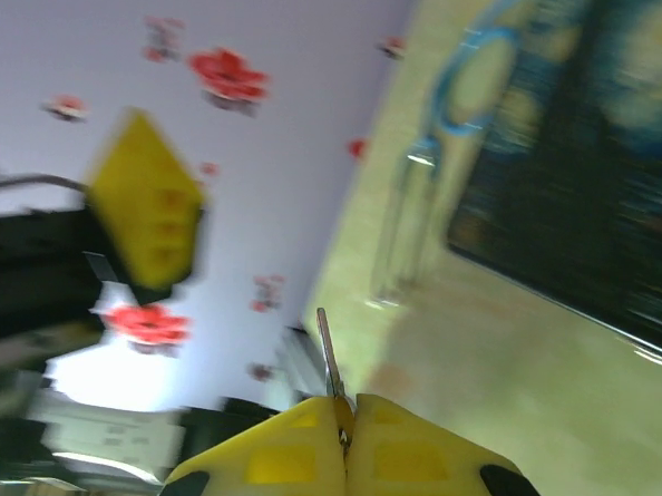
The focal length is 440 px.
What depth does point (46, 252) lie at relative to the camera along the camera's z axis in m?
0.177

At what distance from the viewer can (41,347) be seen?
0.165 metres

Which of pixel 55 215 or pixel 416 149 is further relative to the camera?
pixel 416 149

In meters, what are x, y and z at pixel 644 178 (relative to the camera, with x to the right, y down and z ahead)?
(0.092, -0.020, 0.125)

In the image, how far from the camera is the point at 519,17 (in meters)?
0.369

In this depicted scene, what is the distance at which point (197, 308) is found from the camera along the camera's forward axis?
69.7cm

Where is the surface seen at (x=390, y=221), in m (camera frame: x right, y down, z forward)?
(0.067, -0.030, 0.490)

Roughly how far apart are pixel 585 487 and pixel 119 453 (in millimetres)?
361

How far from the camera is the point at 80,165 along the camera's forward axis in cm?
62.5

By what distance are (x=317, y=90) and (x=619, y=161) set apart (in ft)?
2.013

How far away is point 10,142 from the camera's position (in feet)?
1.964

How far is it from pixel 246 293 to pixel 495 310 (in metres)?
0.492

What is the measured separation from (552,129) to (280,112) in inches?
22.41

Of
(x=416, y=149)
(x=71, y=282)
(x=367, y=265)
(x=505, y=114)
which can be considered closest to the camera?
(x=71, y=282)

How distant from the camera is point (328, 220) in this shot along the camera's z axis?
73.0 cm

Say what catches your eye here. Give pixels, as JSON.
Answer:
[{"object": "thin grey key", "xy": [330, 356]}]

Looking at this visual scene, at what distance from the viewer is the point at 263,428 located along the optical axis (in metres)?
0.077
